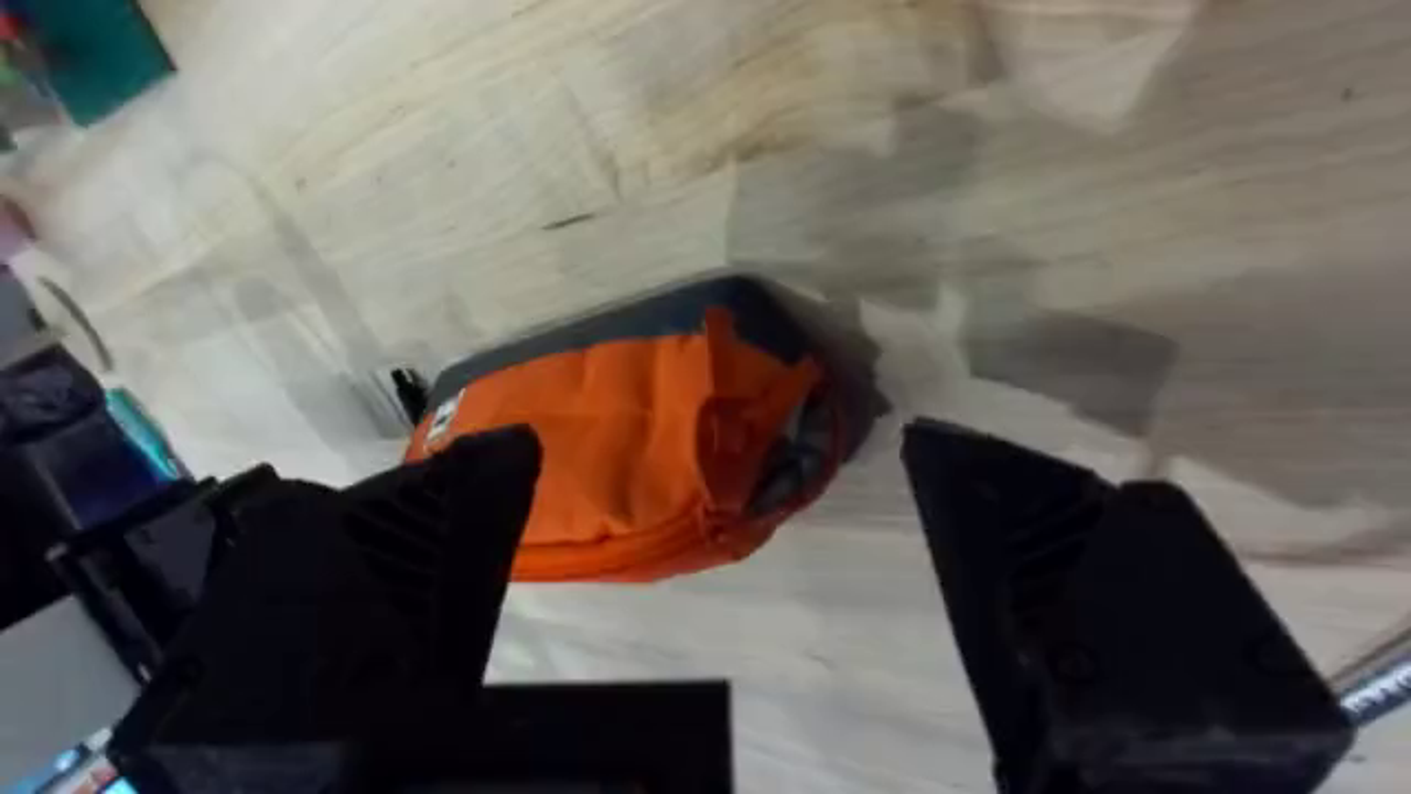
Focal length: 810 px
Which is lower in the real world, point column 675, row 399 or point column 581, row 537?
point column 675, row 399
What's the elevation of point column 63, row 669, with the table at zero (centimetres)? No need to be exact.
approximately 18 centimeters
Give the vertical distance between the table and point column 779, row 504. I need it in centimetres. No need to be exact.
approximately 5 centimeters
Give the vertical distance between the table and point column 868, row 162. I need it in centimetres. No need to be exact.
approximately 0 centimeters
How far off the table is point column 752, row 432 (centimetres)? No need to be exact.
approximately 5 centimeters
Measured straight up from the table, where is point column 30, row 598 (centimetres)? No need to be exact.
approximately 17 centimeters
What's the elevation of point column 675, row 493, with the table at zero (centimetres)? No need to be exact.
approximately 7 centimeters
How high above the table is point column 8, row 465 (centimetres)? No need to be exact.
approximately 15 centimeters
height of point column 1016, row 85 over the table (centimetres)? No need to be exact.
approximately 0 centimeters
